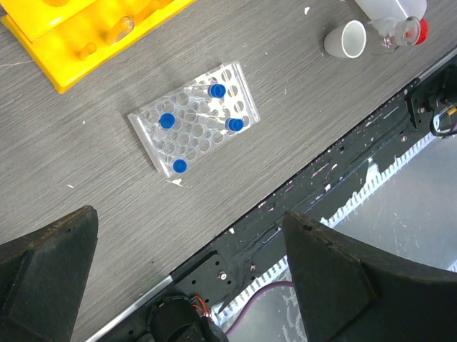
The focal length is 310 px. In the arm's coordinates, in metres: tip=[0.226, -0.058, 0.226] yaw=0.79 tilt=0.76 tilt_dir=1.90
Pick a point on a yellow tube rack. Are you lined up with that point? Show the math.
Yellow tube rack: at (72, 32)
Spot straight below the gripper: (115, 154)
Gap right in the image: about -0.037 m
Gap up in the image: about 0.118 m
Image right, in the arm's axes = (cos(yaw), sin(yaw)) = (cos(0.79), sin(0.79)) = (0.704, 0.710)
Image up, in the arm's axes = (-sin(yaw), cos(yaw)) = (-0.710, 0.704)
Move = gap right * image right + gap up * image up = -0.037 * (0.704, 0.710) + 0.118 * (-0.710, 0.704) = (-0.110, 0.057) m
Target = tip + move = (0.226, -0.058) + (-0.110, 0.057) = (0.116, -0.001) m
Distance to move = sqrt((-0.110)^2 + 0.057^2) = 0.124 m
Lined up (within 0.02 m)? 0.124 >= 0.02, so no
